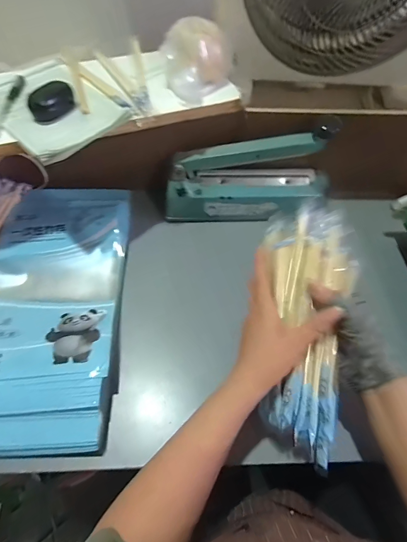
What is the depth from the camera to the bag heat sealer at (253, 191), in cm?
57.7
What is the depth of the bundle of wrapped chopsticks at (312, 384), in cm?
36.6
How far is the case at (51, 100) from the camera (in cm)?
45.3
